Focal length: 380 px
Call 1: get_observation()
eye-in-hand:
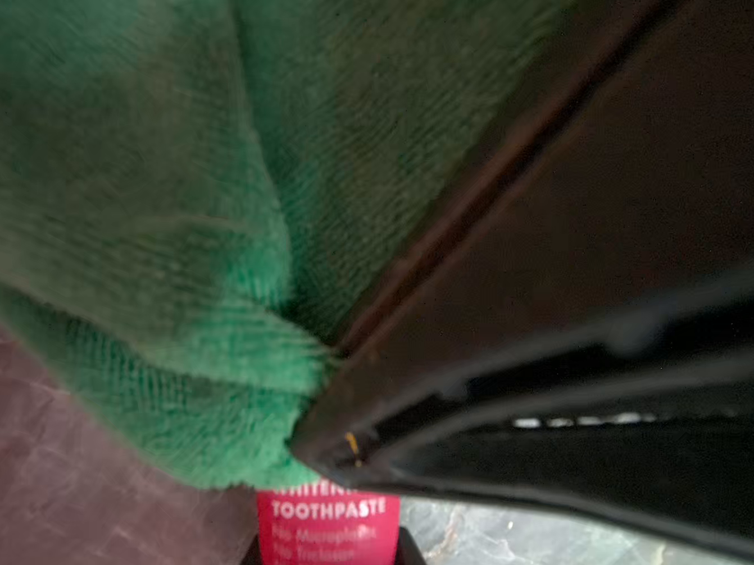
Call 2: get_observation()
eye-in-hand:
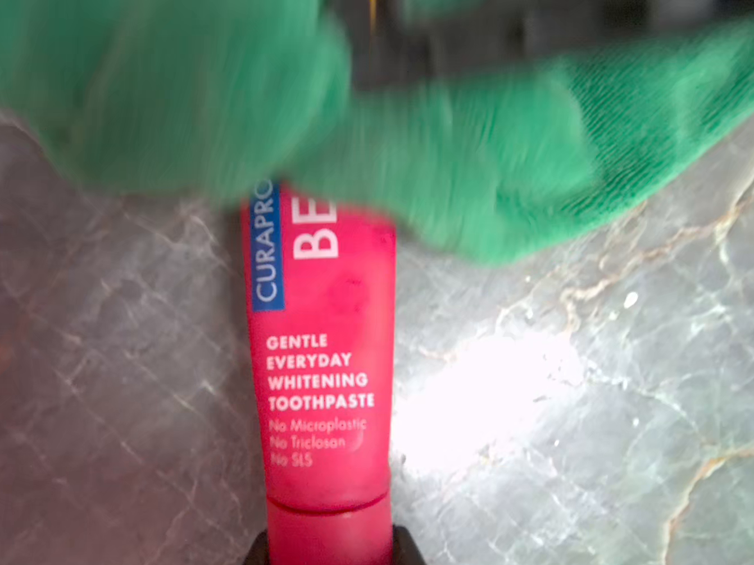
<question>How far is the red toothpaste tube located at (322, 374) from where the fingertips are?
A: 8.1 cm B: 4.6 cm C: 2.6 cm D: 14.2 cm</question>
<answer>B</answer>
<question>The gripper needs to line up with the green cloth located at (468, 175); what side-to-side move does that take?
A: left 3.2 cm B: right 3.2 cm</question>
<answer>B</answer>
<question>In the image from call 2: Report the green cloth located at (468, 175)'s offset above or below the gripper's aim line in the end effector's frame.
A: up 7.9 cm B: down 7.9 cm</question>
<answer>A</answer>
